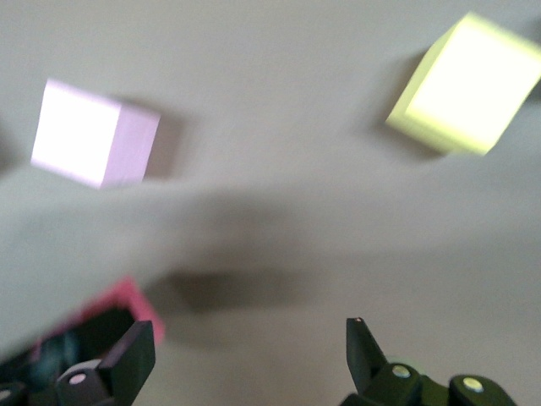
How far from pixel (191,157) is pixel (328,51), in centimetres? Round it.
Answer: Estimated: 15 centimetres.
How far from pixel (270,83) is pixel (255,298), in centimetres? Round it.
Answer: Estimated: 19 centimetres.
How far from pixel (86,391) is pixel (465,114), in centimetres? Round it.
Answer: Estimated: 24 centimetres.
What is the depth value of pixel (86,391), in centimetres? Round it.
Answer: Estimated at 10 centimetres.
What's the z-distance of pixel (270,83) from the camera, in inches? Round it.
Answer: Around 11 inches.
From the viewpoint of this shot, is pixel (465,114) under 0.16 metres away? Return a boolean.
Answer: false
